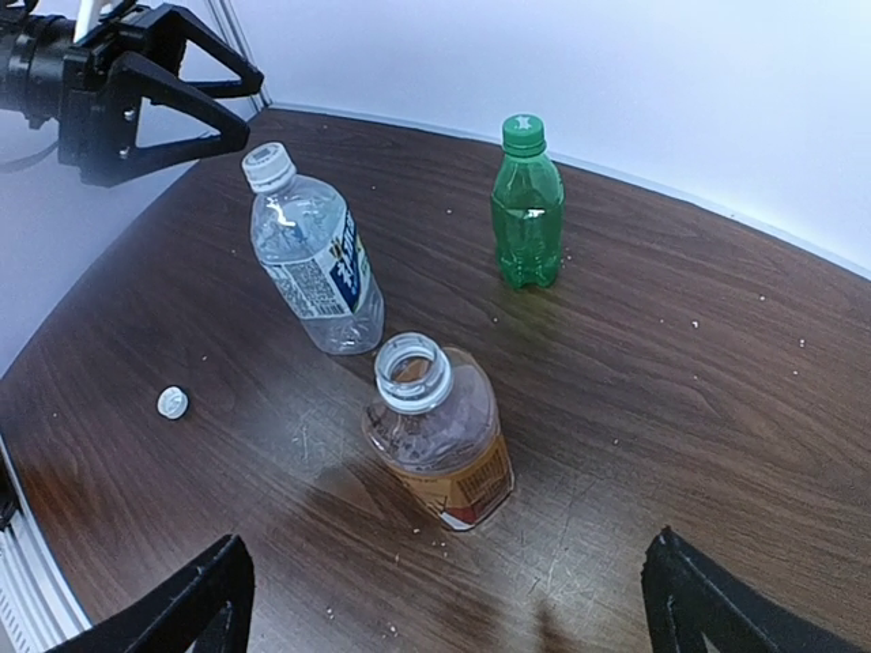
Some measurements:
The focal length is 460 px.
Input: Along the camera's left-right direction, which way would the green bottle at (527, 203) have to move to get closer to the white cap at (267, 166): left or right?
(A) right (B) left
Output: (B) left
Input: If someone wrote a minus sign in front of their answer for the length of the white cap at (267, 166) minus the length of the green bottle at (527, 203), did they err?
(A) no (B) yes
Output: (A) no
Input: Is it true that the white cap at (267, 166) is anywhere but the left half of the image?
(A) no (B) yes
Output: (A) no
Input: If someone wrote a plus sign in front of their answer for the length of the green bottle at (527, 203) minus the length of the white cap at (267, 166), did they err?
(A) yes (B) no
Output: (B) no
